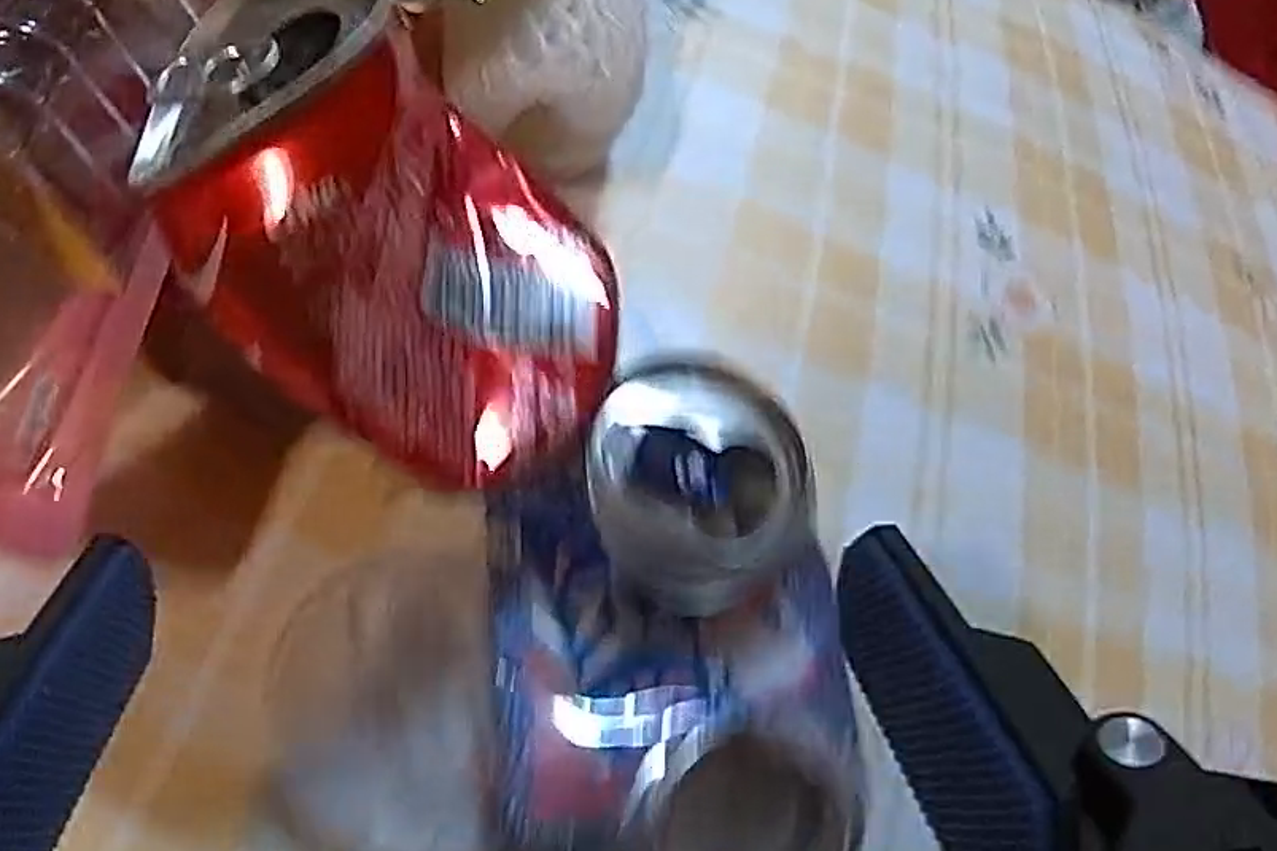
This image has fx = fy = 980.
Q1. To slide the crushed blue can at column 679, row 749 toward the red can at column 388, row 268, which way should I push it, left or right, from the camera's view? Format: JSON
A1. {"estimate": "left"}

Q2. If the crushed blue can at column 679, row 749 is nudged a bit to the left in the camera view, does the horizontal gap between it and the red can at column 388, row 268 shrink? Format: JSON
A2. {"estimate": "yes"}

